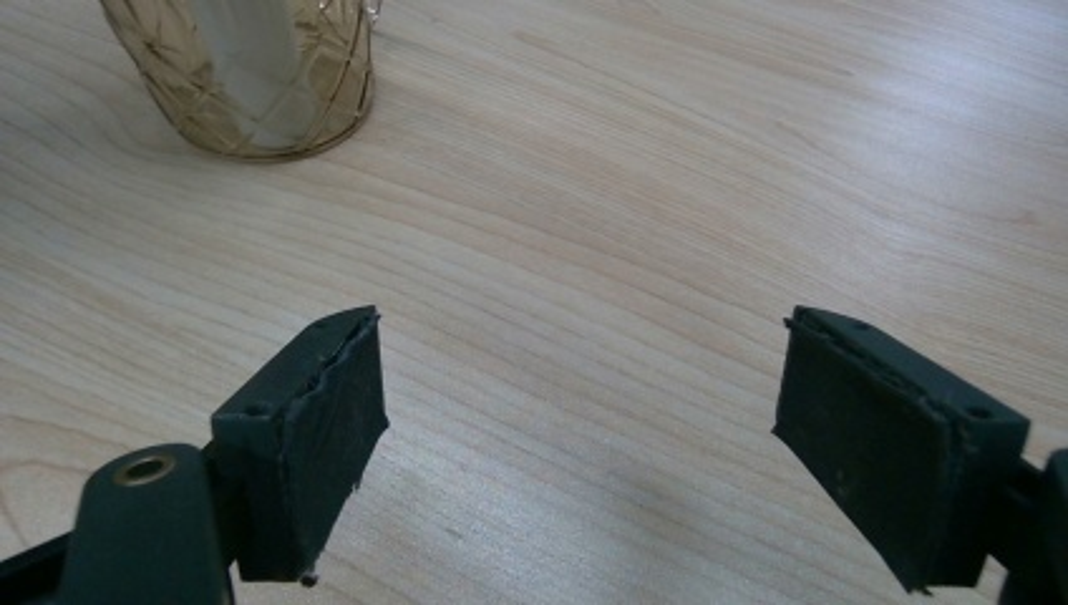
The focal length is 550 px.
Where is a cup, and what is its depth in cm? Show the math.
Pixel: (253, 66)
Endpoints: (142, 79), (371, 79)
Span in the image = 371 - 142 = 229 px
Actual span ≈ 6.9 cm
Distance from the camera = focal length · actual span / span in the image = 550 · 6.9 / 229 = 16.6 cm
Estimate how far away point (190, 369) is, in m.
0.14
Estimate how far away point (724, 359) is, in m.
0.15
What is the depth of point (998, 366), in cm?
16.0
